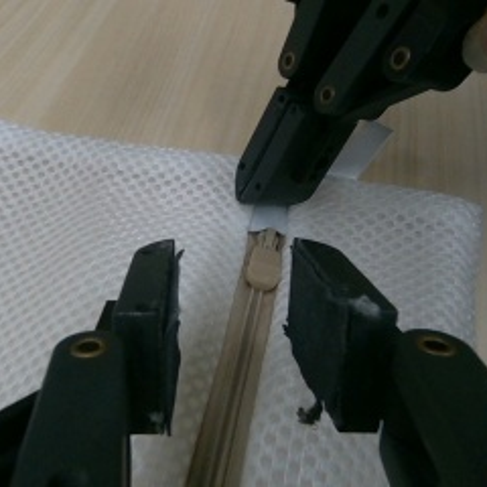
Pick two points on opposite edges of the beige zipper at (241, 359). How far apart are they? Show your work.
Real span ≈ 1.2 cm
Edge pixels: (220, 355), (261, 364)
Apparent span = √((261 - 220)² + (364 - 355)²) = 42 px
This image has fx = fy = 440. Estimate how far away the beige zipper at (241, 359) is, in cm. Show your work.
Depth = focal length × real span / apparent span = 440 × 1.2 / 42 = 12.6 cm
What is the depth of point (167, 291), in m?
0.08
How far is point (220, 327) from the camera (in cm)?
13.1
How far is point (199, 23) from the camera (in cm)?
22.7
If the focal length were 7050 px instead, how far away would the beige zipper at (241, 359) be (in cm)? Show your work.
Depth = focal length × real span / apparent span = 7050 × 1.2 / 42 = 201.4 cm
